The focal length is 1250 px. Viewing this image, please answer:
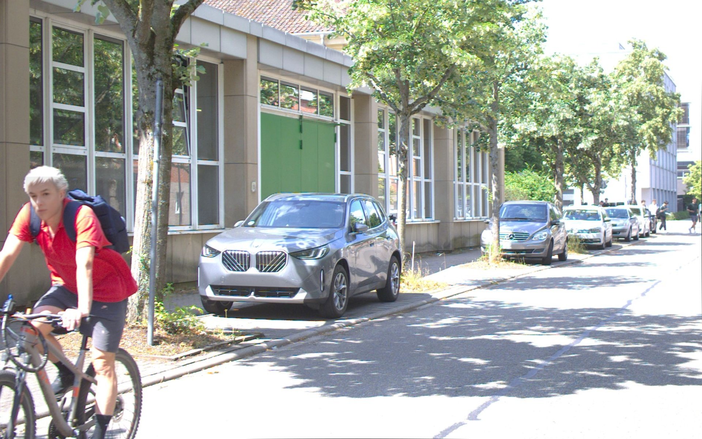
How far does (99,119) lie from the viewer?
18.6m

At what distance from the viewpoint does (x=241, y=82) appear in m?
23.1

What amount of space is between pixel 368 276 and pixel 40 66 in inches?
205

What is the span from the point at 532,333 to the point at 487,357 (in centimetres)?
245

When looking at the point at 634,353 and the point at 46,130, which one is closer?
the point at 634,353

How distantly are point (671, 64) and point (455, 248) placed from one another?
26.5m

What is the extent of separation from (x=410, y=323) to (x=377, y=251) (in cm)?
154

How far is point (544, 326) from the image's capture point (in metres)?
15.6

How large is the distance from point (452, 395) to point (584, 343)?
4.02m

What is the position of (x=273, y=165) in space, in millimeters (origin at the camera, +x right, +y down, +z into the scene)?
(-1503, -986, 25007)

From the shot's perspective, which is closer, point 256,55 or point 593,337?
point 593,337

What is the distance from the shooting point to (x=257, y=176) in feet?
75.7

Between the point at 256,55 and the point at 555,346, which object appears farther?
the point at 256,55

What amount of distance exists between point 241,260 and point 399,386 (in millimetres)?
5938

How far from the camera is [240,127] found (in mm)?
23083

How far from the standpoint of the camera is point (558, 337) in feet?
46.6

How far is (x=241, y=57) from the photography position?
22.6m

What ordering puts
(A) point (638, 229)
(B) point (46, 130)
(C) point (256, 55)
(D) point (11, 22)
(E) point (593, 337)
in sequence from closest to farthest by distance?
1. (E) point (593, 337)
2. (D) point (11, 22)
3. (B) point (46, 130)
4. (C) point (256, 55)
5. (A) point (638, 229)

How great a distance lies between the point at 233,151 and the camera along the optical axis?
909 inches

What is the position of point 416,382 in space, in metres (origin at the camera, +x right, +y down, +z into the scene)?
(0.59, 1.43, 10.81)

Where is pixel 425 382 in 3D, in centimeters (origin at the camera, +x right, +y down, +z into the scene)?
(66, 143, 1079)

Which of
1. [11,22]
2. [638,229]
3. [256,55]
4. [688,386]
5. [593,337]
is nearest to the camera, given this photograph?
[688,386]

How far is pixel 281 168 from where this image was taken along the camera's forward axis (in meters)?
25.5
